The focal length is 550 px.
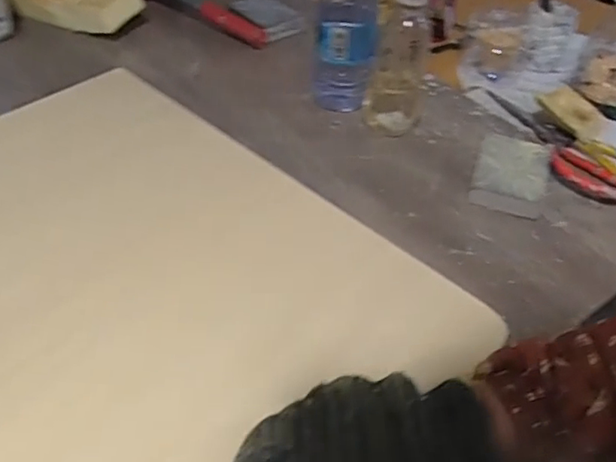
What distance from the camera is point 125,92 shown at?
62.4cm

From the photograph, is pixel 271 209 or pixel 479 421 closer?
pixel 479 421

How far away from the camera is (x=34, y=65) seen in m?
0.694

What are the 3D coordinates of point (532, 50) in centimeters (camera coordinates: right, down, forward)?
(29.9, -24.1, 72.0)

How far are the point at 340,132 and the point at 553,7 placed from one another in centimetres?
36.4

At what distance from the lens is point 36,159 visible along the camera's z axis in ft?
1.749

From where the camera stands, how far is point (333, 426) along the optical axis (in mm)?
292

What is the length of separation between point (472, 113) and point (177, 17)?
46.0 cm

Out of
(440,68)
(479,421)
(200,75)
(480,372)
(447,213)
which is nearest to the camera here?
(479,421)

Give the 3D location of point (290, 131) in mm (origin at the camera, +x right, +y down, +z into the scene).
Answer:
(-19, -112, 617)

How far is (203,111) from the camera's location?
626mm

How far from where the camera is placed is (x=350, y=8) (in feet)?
1.872

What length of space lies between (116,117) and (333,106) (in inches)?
9.77

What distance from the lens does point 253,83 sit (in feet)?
2.230

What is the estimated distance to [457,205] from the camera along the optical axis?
0.541 meters

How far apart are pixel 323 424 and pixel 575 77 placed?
2.080ft

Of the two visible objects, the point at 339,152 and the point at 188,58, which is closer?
the point at 339,152

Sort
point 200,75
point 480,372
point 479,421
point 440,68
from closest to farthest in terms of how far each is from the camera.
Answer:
point 479,421
point 480,372
point 200,75
point 440,68

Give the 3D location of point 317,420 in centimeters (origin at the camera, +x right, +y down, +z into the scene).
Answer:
(0.5, 10.0, 29.9)

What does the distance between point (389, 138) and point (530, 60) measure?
266 mm

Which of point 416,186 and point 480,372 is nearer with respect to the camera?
point 480,372

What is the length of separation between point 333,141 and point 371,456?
1.283 ft

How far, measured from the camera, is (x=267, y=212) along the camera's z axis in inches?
21.13
